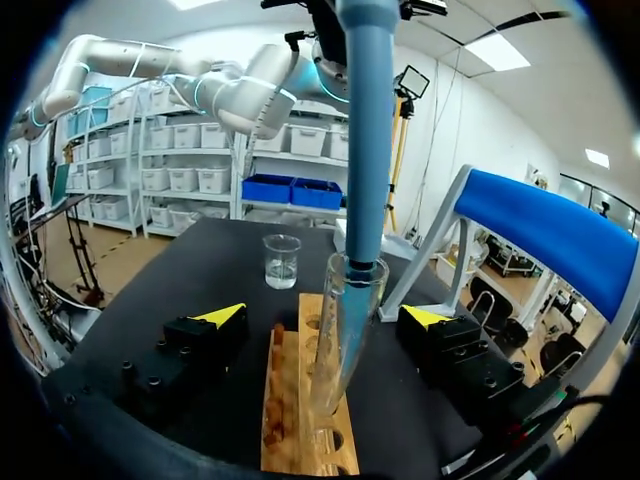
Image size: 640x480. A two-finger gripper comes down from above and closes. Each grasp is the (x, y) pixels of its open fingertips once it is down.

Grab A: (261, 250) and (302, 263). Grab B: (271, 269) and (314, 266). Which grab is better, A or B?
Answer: A

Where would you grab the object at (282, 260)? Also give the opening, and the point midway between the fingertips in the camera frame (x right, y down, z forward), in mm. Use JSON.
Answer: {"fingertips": [[257, 255], [304, 259]], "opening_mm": 86, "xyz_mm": [-77, 42, 370]}

